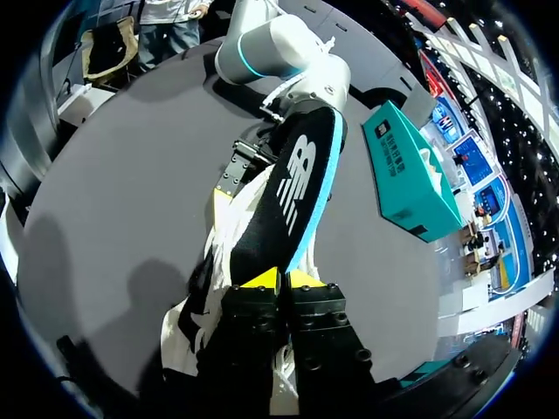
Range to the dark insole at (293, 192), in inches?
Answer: 4.9 inches.
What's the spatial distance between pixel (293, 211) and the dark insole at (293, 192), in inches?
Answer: 0.6 inches.
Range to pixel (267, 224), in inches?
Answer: 5.3 inches.
